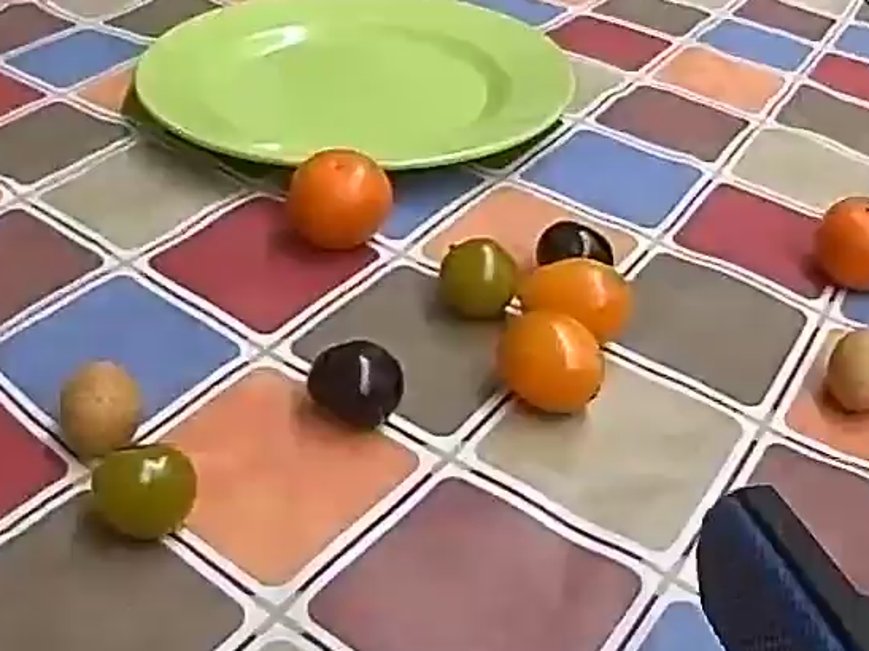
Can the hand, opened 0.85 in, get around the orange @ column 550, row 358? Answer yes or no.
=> No.
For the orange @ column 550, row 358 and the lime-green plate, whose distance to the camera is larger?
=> The lime-green plate.
